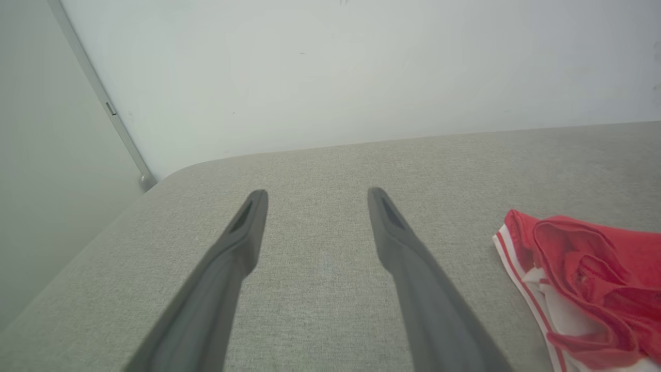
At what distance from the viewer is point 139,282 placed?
25.9cm

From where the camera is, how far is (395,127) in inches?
25.93

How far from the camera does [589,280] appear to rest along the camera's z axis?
0.149 metres

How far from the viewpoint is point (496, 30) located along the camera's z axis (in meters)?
0.527

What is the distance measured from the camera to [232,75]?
627 millimetres

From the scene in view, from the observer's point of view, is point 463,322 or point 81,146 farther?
point 81,146

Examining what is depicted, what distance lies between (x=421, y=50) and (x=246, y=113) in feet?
1.514

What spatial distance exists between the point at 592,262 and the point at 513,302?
0.206 feet

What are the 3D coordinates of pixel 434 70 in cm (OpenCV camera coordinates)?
(23.9, -25.0, 57.9)

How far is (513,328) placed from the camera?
0.178 meters

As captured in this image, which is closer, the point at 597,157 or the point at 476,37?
the point at 597,157

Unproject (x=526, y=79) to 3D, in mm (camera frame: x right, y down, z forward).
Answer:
(457, -230, 573)

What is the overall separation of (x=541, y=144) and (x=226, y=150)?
738mm

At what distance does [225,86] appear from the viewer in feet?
2.110

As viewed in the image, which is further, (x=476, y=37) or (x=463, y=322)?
(x=476, y=37)

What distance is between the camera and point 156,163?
0.799 metres

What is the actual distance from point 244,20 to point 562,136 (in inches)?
26.36

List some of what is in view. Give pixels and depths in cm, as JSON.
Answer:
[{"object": "grey strip", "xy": [104, 104], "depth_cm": 67.2}, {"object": "garment", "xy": [584, 268], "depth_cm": 15.5}]
